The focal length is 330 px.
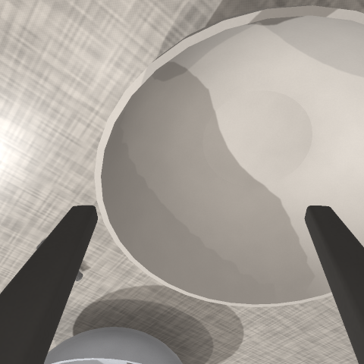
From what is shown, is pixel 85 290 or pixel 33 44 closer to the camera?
pixel 33 44

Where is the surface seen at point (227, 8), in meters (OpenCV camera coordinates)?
(0.023, -0.088, 0.167)

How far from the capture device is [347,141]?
19.4 cm

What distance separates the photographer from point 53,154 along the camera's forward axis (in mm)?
224

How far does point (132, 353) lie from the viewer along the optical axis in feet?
0.935

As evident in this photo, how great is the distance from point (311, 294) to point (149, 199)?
11.6 centimetres

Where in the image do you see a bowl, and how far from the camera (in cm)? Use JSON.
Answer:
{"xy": [273, 152], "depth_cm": 21.0}

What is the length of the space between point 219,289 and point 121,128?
12.1cm

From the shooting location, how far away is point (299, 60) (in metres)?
0.167

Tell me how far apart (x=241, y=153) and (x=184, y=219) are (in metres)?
0.058

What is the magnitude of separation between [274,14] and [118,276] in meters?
0.250

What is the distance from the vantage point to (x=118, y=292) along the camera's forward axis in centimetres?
31.1

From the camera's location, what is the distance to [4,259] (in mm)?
289

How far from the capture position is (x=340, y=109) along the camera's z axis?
18.5 cm

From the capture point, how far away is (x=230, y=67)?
173 mm

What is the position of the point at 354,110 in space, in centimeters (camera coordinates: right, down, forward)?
(9.6, -4.0, 18.0)

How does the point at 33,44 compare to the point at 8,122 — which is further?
the point at 8,122
